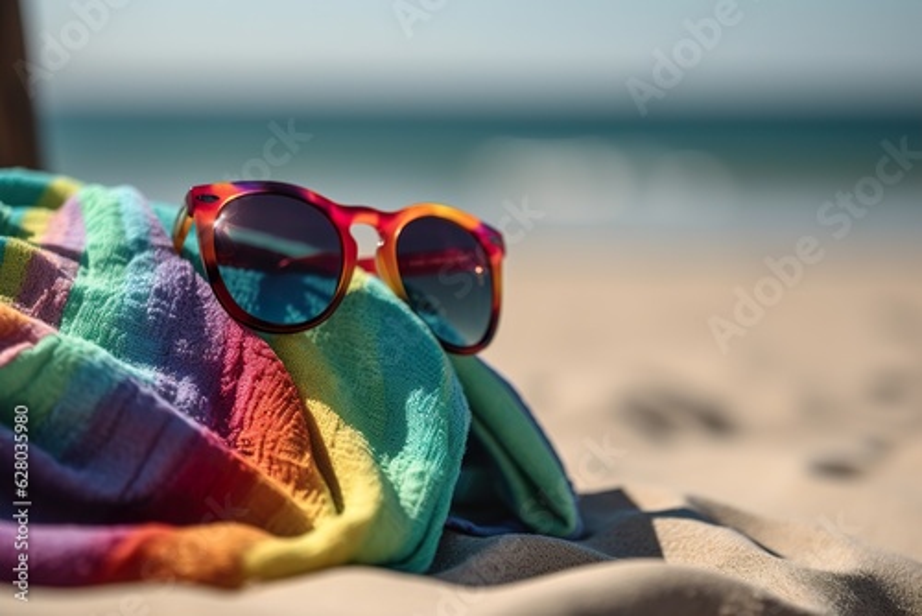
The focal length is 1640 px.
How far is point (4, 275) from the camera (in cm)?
61.6
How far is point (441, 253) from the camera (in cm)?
71.6
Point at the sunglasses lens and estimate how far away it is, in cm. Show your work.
Pixel: (277, 257)
Edge pixels: (231, 201), (323, 310)
Size in the image = √((323 − 231)² + (310 − 201)²) = 143 px
Actual size ≈ 5.8 cm
Distance from the camera = focal length × actual size ÷ size in the image = 1640 × 5.8 ÷ 143 = 66.5 cm
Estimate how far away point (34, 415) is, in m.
0.57
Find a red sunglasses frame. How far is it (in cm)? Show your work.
Pixel: (343, 222)
Edge pixels: (174, 225), (498, 270)
Size in the image = √((498 − 174)² + (270 − 225)²) = 327 px
Actual size ≈ 13.4 cm
Distance from the camera = focal length × actual size ÷ size in the image = 1640 × 13.4 ÷ 327 = 67.2 cm
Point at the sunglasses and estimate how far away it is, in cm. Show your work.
Pixel: (318, 259)
Edge pixels: (174, 233), (498, 284)
Size in the image = √((498 − 174)² + (284 − 233)²) = 328 px
Actual size ≈ 13.5 cm
Distance from the camera = focal length × actual size ÷ size in the image = 1640 × 13.5 ÷ 328 = 67.5 cm
